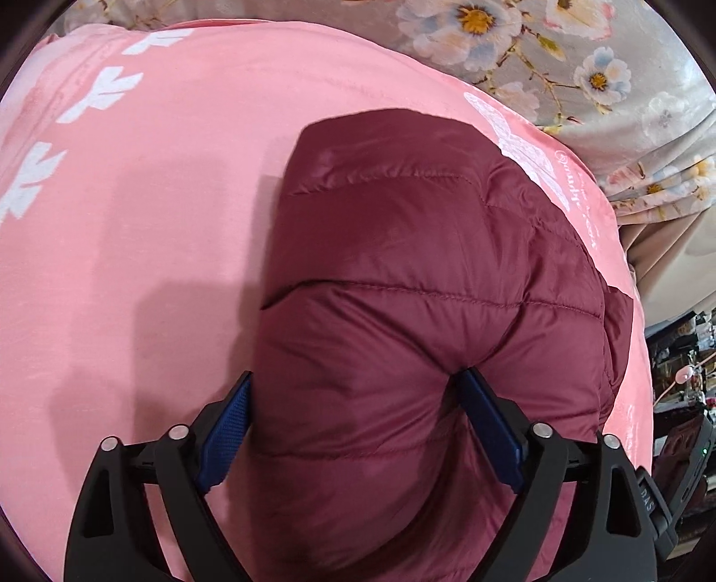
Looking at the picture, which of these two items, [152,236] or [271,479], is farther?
[152,236]

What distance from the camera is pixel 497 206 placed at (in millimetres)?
126

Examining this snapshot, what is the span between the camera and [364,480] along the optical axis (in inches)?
3.34

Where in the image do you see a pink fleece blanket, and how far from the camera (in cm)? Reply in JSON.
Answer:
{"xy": [143, 233], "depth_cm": 12.7}

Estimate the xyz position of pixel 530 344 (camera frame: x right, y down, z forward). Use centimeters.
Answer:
(8.0, 2.0, 11.0)

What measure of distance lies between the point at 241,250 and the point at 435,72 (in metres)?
0.495

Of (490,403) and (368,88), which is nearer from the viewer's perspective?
(490,403)

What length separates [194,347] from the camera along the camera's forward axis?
117 mm

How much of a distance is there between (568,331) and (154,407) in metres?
0.213

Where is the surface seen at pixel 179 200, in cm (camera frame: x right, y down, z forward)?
(-11.7, -6.5, 14.3)

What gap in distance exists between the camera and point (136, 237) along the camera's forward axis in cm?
12.4

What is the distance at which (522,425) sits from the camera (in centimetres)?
7.0

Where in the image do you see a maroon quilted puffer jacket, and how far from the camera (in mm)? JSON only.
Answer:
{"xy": [403, 278], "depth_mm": 97}

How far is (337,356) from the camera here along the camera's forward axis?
0.089m

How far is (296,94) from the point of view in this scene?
8.69 inches

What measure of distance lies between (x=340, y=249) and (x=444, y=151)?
0.082 m

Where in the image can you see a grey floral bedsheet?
[582, 58]

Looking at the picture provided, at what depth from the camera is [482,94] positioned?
1.317 feet

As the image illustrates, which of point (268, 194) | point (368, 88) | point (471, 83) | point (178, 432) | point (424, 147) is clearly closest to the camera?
point (178, 432)

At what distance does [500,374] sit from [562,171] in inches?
23.79
